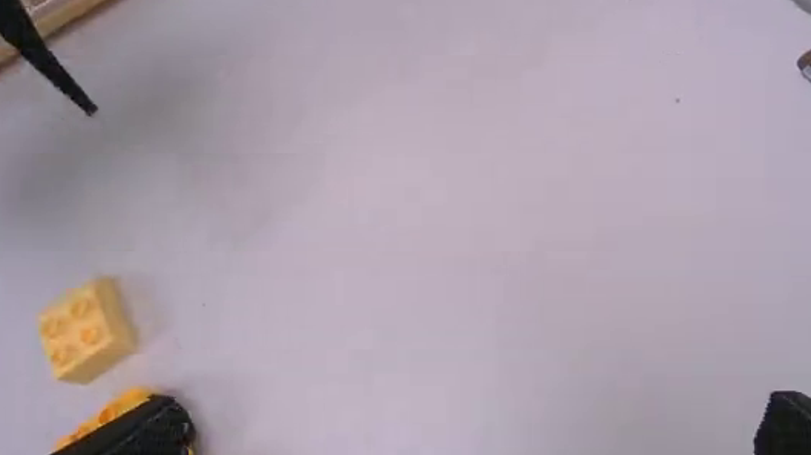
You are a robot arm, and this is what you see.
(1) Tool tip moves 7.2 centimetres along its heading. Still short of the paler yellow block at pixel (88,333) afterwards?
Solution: yes
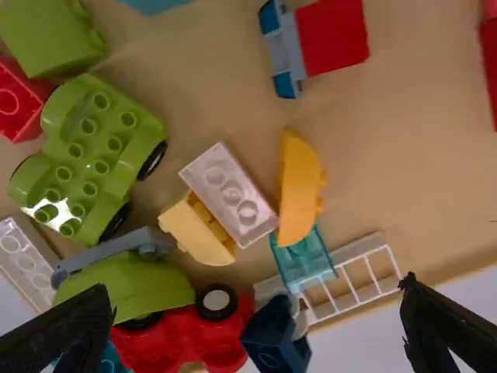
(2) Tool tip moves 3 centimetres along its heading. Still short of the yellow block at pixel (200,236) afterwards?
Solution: yes
